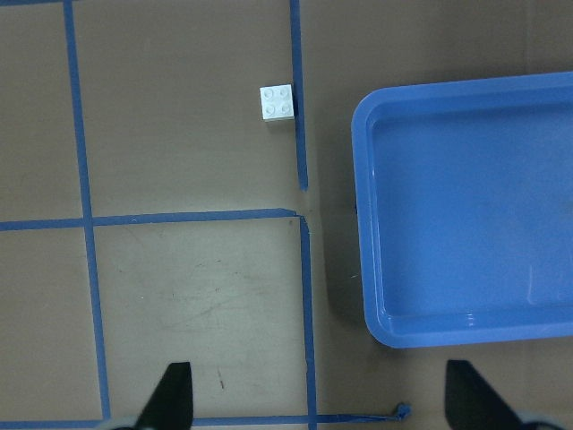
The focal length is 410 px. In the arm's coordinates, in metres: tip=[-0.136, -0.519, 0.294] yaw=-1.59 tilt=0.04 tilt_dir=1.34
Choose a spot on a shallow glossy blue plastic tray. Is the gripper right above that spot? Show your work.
Shallow glossy blue plastic tray: at (464, 163)
Spot straight below the gripper: (311, 242)
Offset right in the picture ≈ 0.162 m
Offset up in the picture ≈ 0.084 m
Picture right, in the arm's axes = (cos(yaw), sin(yaw)) = (cos(-1.59), sin(-1.59)) = (-0.019, -1.000)
Picture up, in the arm's axes = (-sin(yaw), cos(yaw)) = (1.000, -0.019)
Move = offset right × picture right + offset up × picture up = 0.162 × (-0.019, -1.000) + 0.084 × (1.000, -0.019) = (0.081, -0.164) m
Target = tip + move = (-0.136, -0.519) + (0.081, -0.164) = (-0.055, -0.683) m
Length of the move = √(0.081² + (-0.164)²) = 0.183 m
Lined up (within 0.02 m)? 0.183 ≥ 0.02, so no
